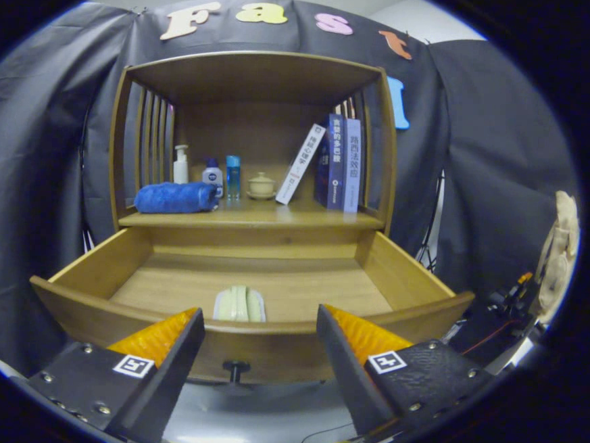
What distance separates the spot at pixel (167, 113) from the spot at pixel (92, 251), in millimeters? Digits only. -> 552
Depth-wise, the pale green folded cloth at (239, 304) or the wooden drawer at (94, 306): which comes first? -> wooden drawer
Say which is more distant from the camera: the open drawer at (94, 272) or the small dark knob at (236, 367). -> open drawer
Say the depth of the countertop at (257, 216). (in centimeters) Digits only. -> 42.1
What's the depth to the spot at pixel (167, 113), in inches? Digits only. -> 21.2
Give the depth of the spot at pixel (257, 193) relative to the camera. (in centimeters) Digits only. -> 61.1
